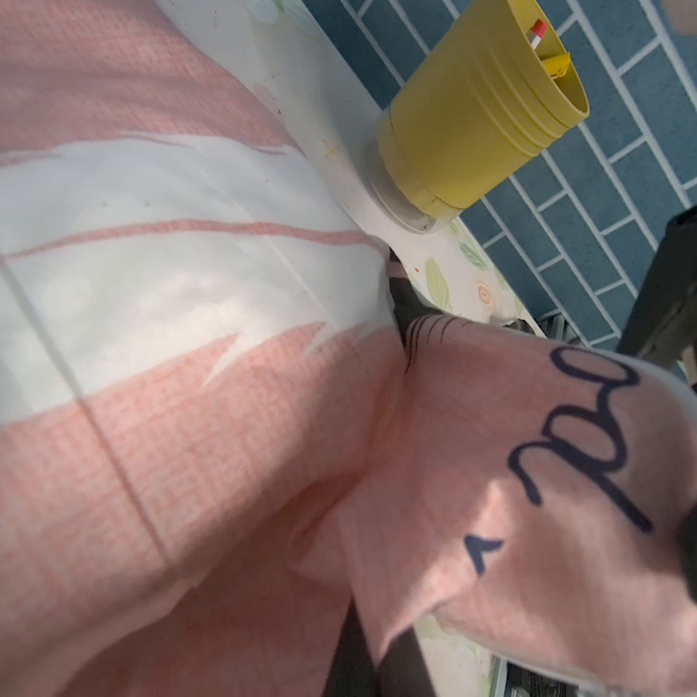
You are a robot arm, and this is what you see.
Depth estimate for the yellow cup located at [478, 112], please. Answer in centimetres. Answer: 30.2 centimetres
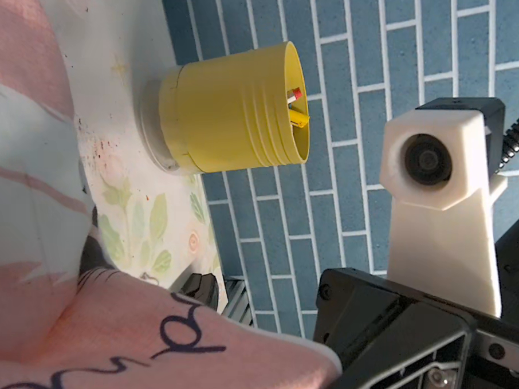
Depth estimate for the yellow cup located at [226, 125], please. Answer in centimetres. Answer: 36.8 centimetres
